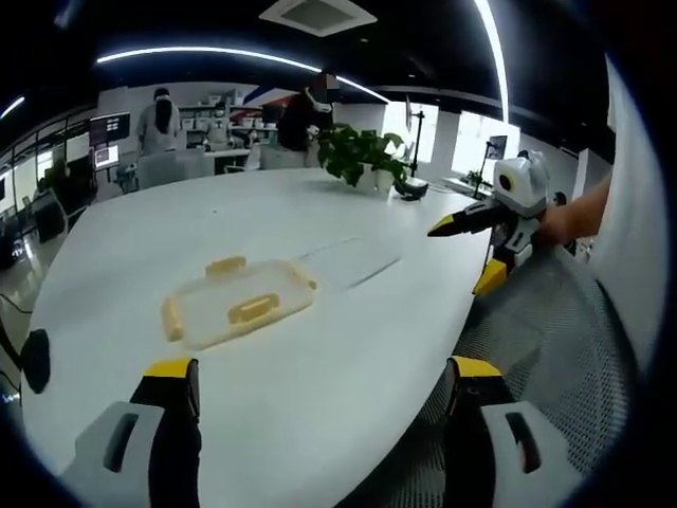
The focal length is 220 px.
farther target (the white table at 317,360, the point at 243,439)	white table at 317,360
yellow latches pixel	254,309
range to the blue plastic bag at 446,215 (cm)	Blue plastic bag not found.
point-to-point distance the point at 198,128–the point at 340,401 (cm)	523.7
